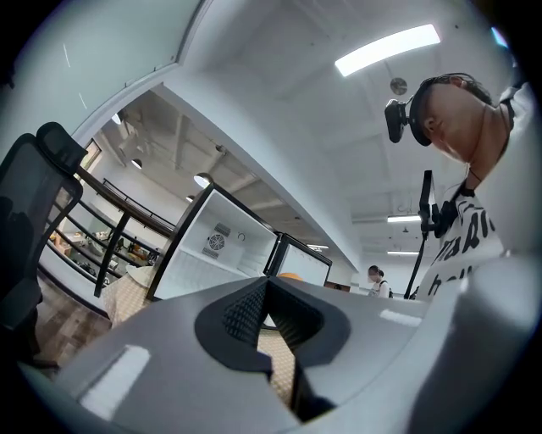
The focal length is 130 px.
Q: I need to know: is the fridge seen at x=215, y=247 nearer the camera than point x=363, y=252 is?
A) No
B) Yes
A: B
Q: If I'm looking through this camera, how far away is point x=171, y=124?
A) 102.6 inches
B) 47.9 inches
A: A
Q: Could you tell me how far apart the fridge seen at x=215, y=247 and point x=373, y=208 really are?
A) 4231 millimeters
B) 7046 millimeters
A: A
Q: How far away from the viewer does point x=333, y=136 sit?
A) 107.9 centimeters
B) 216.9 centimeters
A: B
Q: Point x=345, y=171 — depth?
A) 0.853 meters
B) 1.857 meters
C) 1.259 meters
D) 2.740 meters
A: D
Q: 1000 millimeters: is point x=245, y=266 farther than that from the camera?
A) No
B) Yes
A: A
